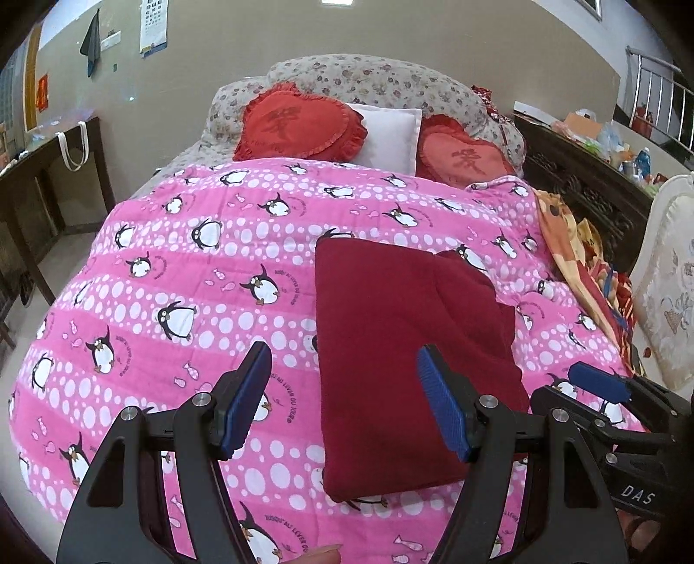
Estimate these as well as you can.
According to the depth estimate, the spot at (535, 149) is ninety-eight centimetres from the camera.
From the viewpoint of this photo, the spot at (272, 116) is seventy-one centimetres away.
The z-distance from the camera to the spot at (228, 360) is twenty-six centimetres.
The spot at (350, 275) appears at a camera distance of twenty-eight centimetres.
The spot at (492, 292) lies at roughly twenty-six centimetres from the camera.
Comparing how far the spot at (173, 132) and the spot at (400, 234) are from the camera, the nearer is the spot at (400, 234).
